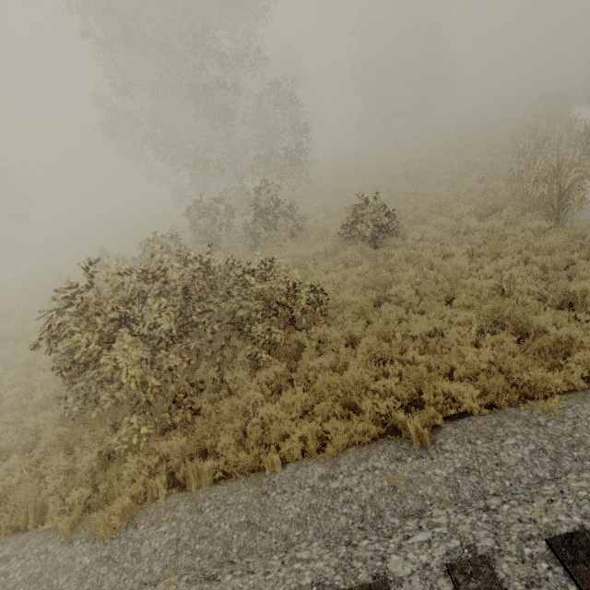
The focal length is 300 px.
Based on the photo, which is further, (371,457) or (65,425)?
(65,425)

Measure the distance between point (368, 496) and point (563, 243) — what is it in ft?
29.1

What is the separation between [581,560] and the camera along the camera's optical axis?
2801mm

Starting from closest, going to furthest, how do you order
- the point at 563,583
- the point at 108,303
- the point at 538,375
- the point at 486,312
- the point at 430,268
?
the point at 563,583 < the point at 538,375 < the point at 108,303 < the point at 486,312 < the point at 430,268

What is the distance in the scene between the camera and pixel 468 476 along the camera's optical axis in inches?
150

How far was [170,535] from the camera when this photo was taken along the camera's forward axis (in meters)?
4.10

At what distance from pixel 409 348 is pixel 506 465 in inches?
108

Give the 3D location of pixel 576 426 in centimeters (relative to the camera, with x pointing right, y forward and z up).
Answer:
(382, 400, -178)

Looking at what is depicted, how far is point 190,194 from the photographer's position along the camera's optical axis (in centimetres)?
2811

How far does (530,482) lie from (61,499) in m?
7.21

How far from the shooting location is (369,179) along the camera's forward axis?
70.0 feet

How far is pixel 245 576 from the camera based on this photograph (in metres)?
3.41

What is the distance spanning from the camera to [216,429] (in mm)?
5762

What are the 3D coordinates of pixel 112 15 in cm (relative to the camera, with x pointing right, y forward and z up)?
(-916, 1484, 1408)

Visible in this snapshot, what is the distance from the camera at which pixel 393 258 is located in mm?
9742

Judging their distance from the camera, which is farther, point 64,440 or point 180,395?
point 64,440

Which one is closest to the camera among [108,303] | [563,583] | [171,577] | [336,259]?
[563,583]

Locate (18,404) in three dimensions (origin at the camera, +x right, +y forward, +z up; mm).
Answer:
(-7517, 8031, -2974)

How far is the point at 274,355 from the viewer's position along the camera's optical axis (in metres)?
6.74

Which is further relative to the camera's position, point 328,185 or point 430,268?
point 328,185

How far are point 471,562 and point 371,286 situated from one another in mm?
6536
